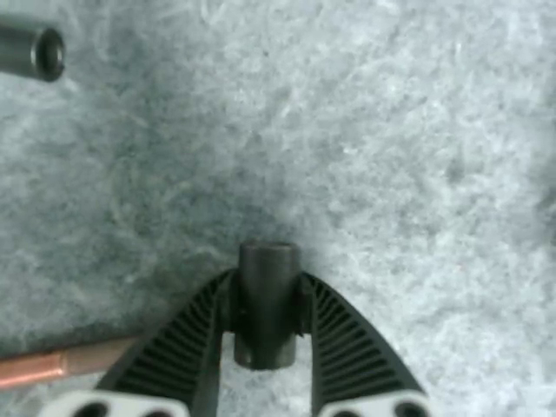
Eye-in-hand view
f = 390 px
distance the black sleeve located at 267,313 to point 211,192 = 46 mm
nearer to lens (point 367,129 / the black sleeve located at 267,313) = The black sleeve located at 267,313
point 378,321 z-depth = 129 mm
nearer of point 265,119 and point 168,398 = Point 168,398
